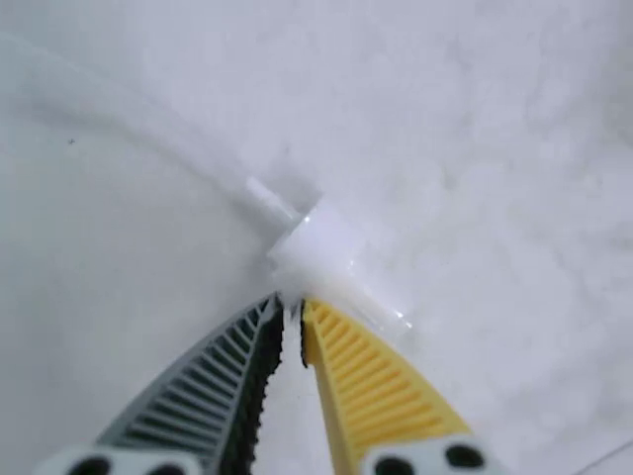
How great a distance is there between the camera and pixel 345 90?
12.6 centimetres

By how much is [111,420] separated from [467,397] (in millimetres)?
121

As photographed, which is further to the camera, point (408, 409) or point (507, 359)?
point (507, 359)

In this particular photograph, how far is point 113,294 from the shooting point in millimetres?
148

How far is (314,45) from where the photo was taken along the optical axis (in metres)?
0.125

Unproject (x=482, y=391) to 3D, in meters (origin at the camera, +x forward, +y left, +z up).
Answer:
(0.137, -0.050, -0.047)

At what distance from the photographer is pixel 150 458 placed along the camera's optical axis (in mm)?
72

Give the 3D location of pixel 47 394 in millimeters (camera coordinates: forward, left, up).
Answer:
(157, 95, -55)

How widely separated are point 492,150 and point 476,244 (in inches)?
1.05

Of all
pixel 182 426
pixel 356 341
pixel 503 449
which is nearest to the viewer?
pixel 182 426

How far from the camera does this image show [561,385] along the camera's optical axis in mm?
133

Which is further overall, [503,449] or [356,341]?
[503,449]

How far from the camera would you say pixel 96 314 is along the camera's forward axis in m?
0.150

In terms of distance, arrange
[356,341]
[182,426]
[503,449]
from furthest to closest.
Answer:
[503,449], [356,341], [182,426]

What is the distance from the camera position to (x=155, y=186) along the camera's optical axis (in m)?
0.139

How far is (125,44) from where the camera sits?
0.434 feet

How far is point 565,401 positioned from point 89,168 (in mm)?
162

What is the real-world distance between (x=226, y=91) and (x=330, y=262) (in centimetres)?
5.9

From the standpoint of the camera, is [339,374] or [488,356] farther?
[488,356]

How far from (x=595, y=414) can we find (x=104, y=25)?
18.6cm

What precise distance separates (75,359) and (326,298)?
0.304 ft

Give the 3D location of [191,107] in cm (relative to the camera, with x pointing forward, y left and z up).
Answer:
(13.3, 3.8, 3.9)

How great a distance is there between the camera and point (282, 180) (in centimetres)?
13.3
